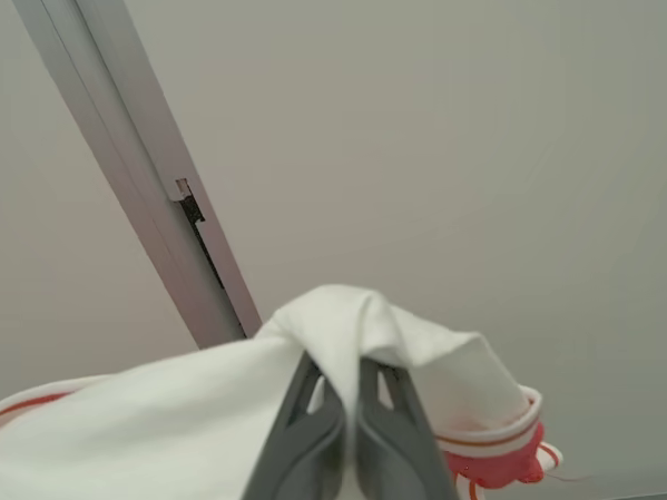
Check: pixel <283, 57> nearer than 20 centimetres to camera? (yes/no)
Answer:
No
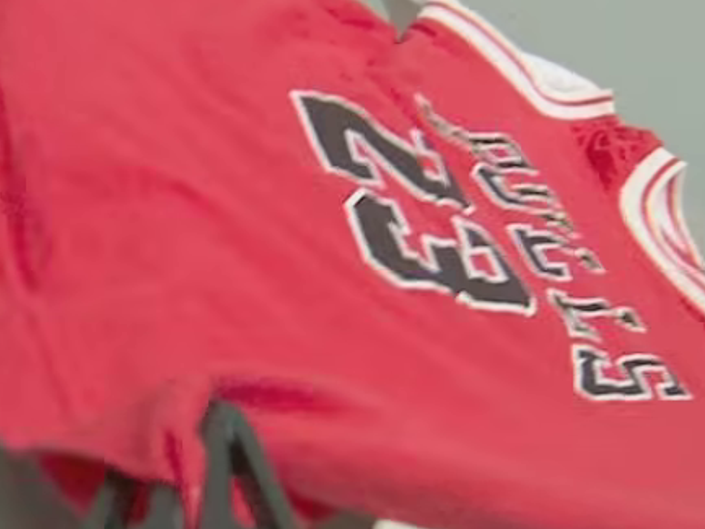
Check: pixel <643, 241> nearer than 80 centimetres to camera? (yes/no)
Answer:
Yes
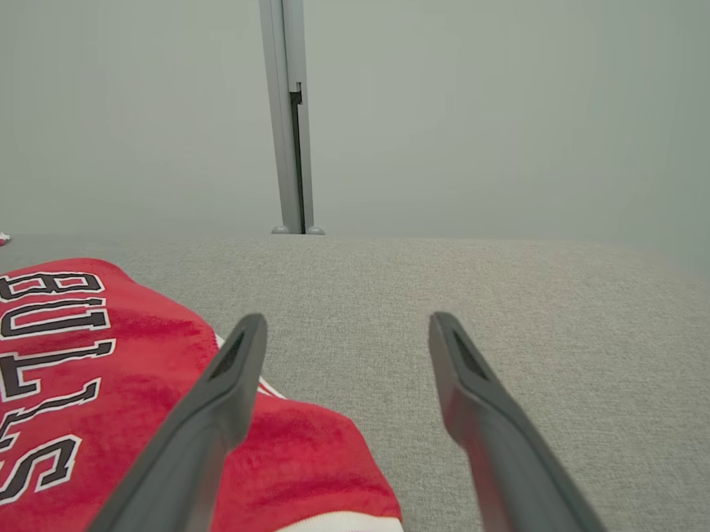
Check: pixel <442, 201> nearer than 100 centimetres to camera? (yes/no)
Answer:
Yes
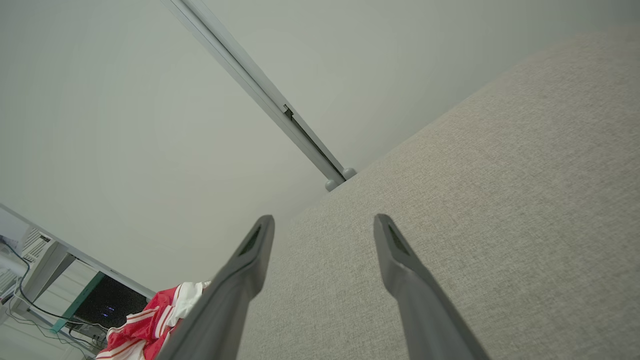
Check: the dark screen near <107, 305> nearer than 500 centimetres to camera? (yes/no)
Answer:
Yes
